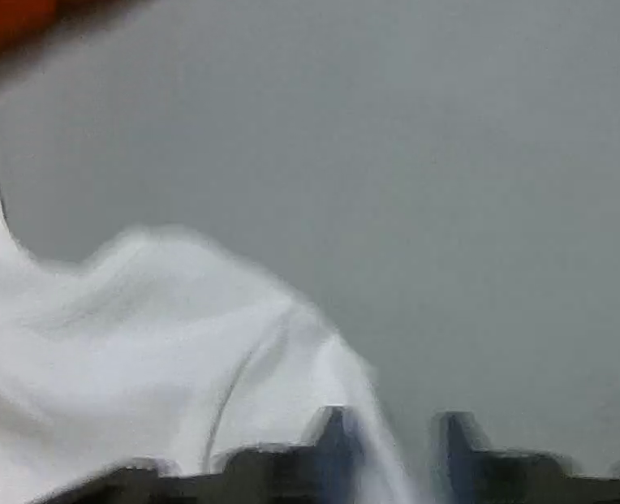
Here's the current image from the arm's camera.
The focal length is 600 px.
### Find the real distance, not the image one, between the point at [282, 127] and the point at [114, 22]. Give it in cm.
21.2 centimetres.

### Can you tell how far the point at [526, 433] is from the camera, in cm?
17.1 centimetres.

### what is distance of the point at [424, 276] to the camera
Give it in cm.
22.0 centimetres.

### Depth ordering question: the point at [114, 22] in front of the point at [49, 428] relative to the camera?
Nope.

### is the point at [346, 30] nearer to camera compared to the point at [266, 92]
Nope.

